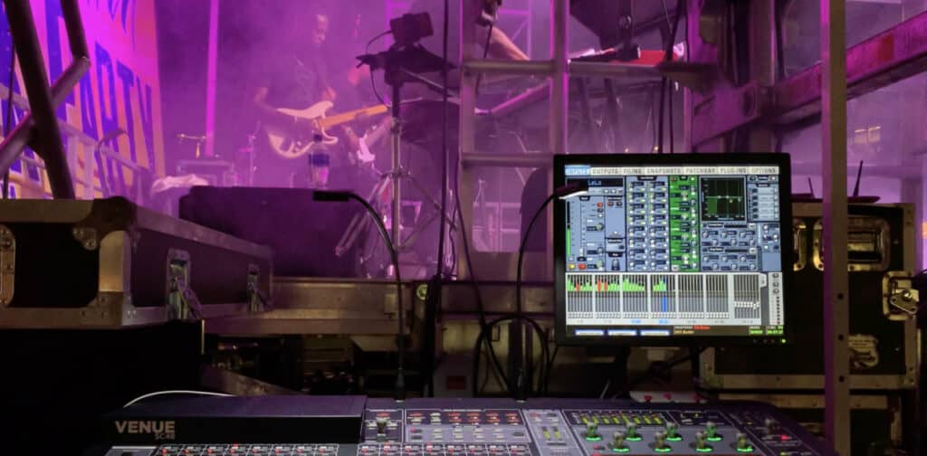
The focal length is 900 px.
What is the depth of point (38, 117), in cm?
170.1
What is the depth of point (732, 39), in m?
2.044
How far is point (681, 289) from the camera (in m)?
1.616
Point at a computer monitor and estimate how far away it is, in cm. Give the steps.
Location: (673, 249)
Endpoints: (555, 254), (790, 244)
Size in pixels = √((790 − 555)² + (254 − 244)²) = 235 px
Actual size ≈ 42.2 cm
Depth = focal length × actual size ÷ size in pixels = 900 × 42.2 ÷ 235 = 161.6 cm
